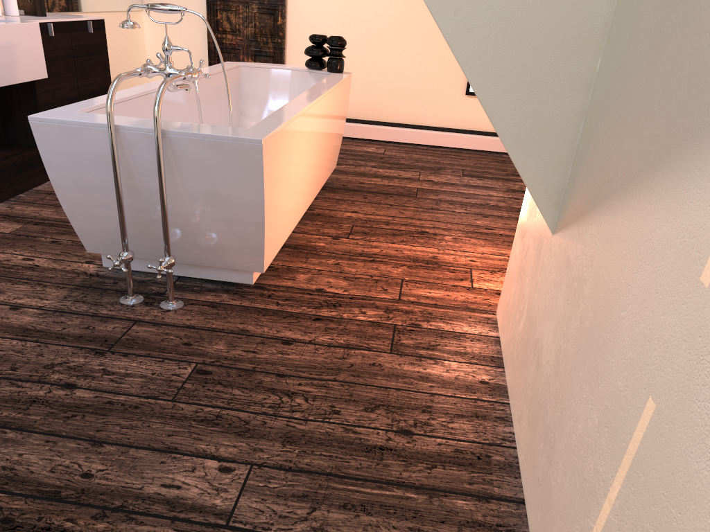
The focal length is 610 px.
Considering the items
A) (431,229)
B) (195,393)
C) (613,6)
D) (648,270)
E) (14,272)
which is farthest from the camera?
(431,229)

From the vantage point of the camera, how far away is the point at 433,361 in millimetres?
2084

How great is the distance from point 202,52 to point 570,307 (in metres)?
4.74

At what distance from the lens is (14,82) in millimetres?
3014

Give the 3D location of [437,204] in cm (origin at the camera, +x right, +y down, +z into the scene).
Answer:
(50, -52, 370)

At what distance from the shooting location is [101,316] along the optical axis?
2.20 metres

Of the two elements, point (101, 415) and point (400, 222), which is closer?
point (101, 415)

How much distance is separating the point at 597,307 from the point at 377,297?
4.48ft

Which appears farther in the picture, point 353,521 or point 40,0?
point 40,0

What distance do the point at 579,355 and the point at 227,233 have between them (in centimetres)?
142

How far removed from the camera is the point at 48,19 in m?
3.35

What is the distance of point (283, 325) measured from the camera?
2.24m

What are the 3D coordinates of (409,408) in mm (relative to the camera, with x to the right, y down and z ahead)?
(163, 354, 1845)

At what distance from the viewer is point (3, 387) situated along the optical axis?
1.79 m

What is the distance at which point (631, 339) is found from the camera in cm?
98

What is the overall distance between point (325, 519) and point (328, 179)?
2867mm

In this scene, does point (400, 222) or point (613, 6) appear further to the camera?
point (400, 222)

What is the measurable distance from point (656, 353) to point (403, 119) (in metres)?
4.66

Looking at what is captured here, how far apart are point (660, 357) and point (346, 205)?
9.16 ft

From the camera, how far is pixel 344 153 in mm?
4719

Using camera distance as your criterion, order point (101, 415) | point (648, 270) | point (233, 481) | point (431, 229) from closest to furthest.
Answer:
point (648, 270), point (233, 481), point (101, 415), point (431, 229)

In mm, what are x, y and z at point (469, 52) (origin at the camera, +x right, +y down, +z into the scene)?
(273, -568, 1462)

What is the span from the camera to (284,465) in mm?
1595
